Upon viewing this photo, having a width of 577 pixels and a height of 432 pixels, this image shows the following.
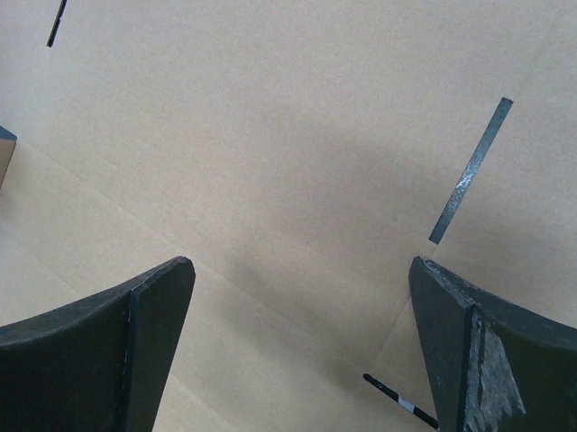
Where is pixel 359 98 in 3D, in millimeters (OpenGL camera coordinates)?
(30, 49, -162)

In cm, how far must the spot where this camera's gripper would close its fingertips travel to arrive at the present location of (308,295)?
2.5

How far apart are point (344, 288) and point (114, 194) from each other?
139 mm

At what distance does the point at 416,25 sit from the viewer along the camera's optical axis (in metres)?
0.153

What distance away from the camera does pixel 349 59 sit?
6.48 inches

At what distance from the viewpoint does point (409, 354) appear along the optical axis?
14.9 cm

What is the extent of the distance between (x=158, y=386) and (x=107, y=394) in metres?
0.030

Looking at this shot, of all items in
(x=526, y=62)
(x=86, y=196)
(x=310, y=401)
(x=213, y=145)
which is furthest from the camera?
(x=86, y=196)

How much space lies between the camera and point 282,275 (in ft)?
0.573

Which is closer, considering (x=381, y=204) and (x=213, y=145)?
(x=381, y=204)

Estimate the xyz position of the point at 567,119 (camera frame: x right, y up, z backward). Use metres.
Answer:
(0.097, 0.034, -0.128)

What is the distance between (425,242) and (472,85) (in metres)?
0.062

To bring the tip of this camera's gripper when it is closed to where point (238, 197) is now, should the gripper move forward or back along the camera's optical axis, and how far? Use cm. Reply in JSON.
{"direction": "forward", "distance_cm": 3.7}

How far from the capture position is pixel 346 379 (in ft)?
0.524

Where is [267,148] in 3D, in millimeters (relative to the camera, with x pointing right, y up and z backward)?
(-9, 31, -181)

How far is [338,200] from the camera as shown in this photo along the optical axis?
6.47 inches

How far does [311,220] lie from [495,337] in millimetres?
101

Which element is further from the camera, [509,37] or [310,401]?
[310,401]

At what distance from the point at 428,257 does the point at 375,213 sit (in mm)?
27

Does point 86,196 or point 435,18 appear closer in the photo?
point 435,18

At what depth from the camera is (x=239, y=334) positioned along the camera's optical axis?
0.601 ft

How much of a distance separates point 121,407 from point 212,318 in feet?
0.302

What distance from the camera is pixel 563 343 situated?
61 millimetres

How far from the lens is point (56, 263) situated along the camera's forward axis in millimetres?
241

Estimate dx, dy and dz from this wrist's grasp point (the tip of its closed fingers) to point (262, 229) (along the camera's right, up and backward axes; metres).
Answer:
(-0.015, 0.013, -0.031)

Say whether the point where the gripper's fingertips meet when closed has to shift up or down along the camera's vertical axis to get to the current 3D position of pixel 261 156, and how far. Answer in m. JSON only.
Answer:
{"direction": "up", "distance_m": 0.047}

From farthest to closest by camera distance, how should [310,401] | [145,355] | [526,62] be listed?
[310,401] > [526,62] > [145,355]
